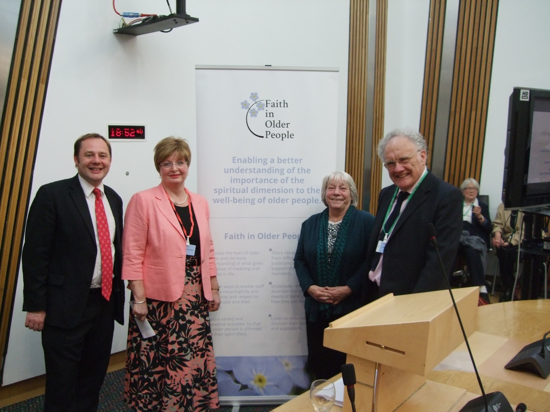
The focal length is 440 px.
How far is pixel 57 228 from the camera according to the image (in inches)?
85.5

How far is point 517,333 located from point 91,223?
212 cm

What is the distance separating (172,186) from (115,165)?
120 centimetres

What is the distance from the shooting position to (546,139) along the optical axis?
2113 mm

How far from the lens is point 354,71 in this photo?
489 cm

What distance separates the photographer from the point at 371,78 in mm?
5105

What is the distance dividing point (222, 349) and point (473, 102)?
4288mm

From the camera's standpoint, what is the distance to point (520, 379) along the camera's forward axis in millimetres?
1549

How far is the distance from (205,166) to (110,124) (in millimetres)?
1091

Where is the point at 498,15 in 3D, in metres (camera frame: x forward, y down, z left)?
(5.08, -2.22, -2.61)

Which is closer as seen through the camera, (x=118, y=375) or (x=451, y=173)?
(x=118, y=375)

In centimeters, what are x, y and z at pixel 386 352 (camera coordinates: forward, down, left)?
(110, 37, -28)

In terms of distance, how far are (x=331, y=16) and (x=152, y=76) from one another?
214 cm

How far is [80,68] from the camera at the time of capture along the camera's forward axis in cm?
315

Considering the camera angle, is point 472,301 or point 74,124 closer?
point 472,301

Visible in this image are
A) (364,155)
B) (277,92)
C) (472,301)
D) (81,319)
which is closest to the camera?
(472,301)

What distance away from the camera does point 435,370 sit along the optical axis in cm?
160

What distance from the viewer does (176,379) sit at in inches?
94.3

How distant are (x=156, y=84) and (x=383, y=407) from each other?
3148mm

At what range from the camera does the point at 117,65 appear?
3367 mm

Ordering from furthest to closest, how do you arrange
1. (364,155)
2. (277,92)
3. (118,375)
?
(364,155) > (118,375) > (277,92)

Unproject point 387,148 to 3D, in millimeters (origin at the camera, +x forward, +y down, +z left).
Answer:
(2129, -282, -549)

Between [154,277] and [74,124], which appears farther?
[74,124]
